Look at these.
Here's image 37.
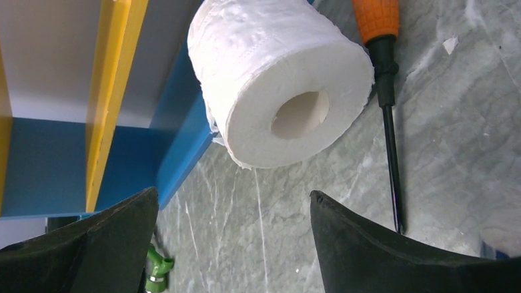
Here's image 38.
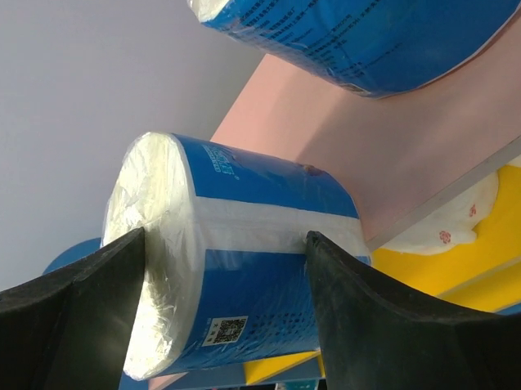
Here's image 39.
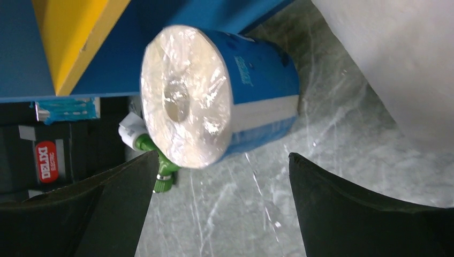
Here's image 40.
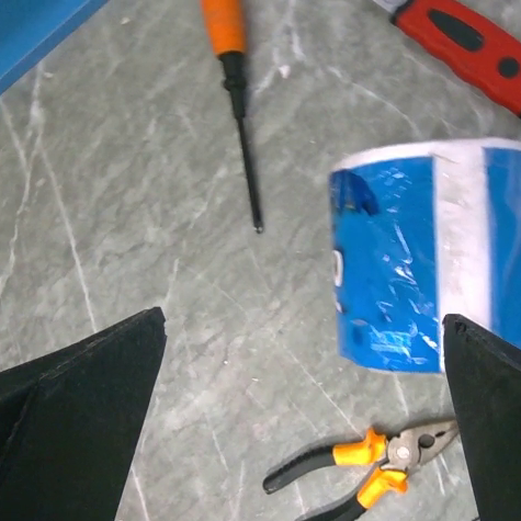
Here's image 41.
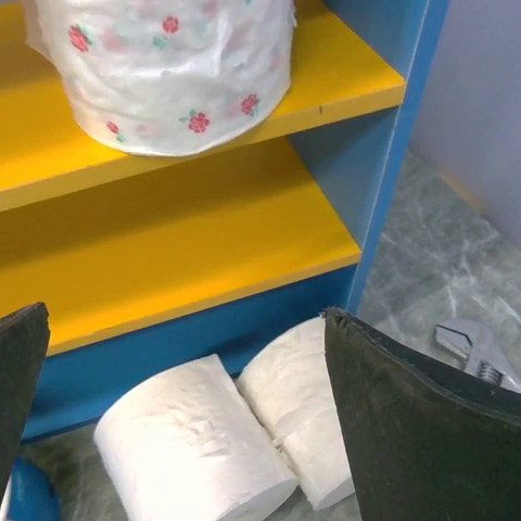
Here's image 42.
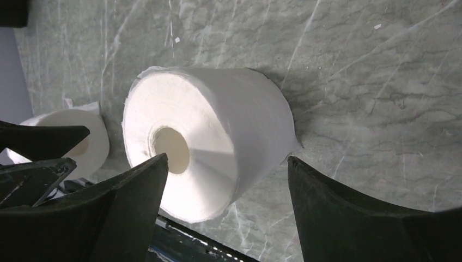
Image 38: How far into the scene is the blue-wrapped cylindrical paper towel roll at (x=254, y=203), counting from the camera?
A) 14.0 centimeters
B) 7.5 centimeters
A
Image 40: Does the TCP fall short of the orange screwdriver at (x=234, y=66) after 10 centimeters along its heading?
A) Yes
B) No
A
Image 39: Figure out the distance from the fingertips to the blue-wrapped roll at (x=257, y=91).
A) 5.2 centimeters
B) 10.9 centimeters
A
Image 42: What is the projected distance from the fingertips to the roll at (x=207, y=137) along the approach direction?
0.8 centimeters
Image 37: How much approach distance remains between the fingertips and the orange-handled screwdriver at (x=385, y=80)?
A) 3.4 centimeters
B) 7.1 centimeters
B
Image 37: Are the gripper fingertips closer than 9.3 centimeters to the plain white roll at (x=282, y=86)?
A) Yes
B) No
A
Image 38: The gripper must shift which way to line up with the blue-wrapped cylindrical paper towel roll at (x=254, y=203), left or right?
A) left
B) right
B
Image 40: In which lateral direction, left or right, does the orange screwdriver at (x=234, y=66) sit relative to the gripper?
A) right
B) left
B
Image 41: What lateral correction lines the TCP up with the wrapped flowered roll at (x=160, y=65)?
left by 1.0 centimeters
